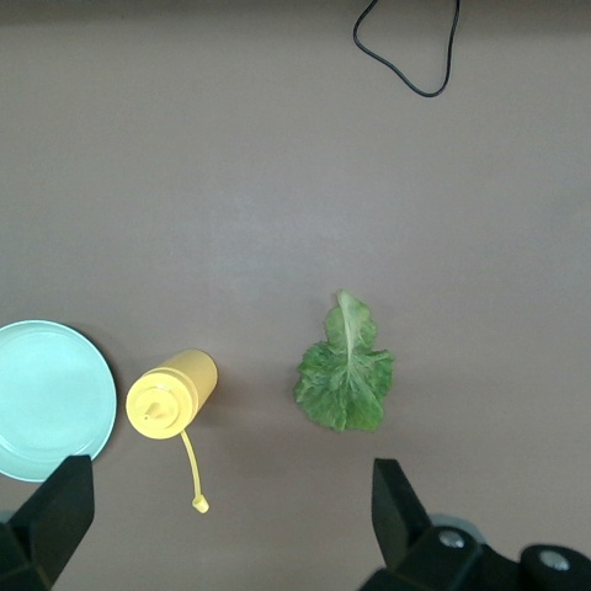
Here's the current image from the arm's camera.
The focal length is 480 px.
When the yellow squeeze bottle near 165,399 is moved to the mint-green plate near 37,388, does it go right or left in the photo?
Left

Does the leaf near 344,384 have a width larger than 5 cm? (Y/N)
Y

To put the leaf near 344,384 where the mint-green plate near 37,388 is, should it go right or left in the photo?
Left

